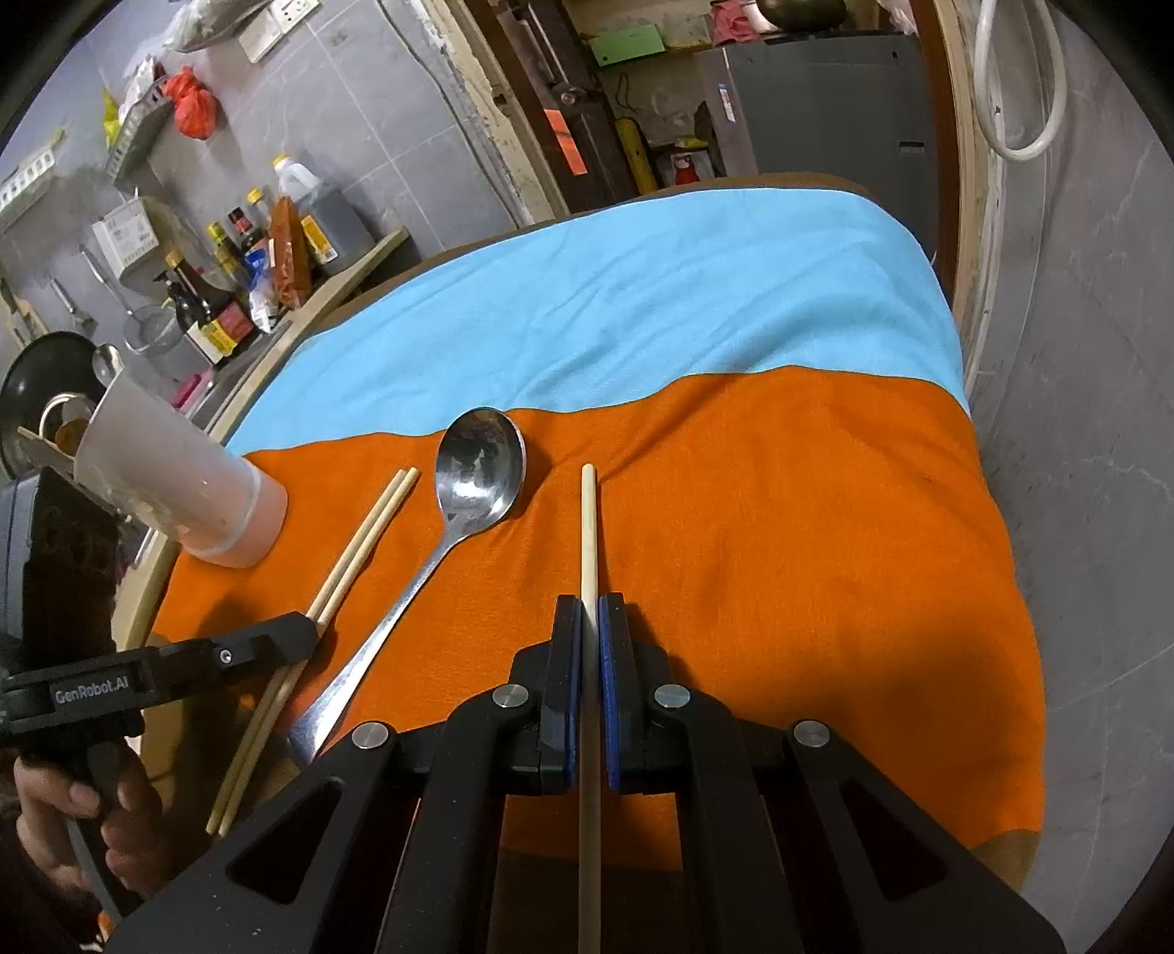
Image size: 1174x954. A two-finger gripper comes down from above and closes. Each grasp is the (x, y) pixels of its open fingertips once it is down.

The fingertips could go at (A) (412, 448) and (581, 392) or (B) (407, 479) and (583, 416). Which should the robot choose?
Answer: B

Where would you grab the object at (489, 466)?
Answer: [[398, 514], [586, 427]]

